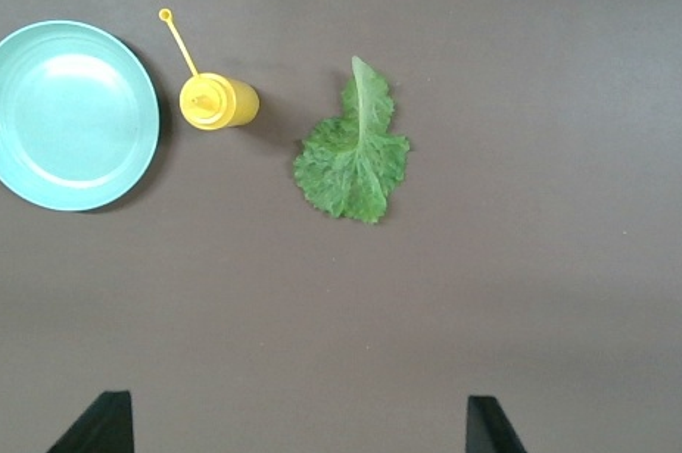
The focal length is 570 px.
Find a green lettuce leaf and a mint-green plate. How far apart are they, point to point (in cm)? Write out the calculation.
Green lettuce leaf: at (349, 162), depth ≈ 60.6 cm
Mint-green plate: at (65, 106), depth ≈ 61.0 cm
Difference across the image ≈ 31.2 cm
Depth difference = 61.0 − 60.6 = 0.4 cm
Distance = √(difference across the image² + depth difference²) = √(31.2² + 0.4²) = 31.2 cm
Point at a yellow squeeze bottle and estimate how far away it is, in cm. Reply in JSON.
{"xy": [215, 102], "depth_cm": 46.6}
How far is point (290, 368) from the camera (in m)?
0.658
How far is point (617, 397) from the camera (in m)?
0.659
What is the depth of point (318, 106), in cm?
61.5
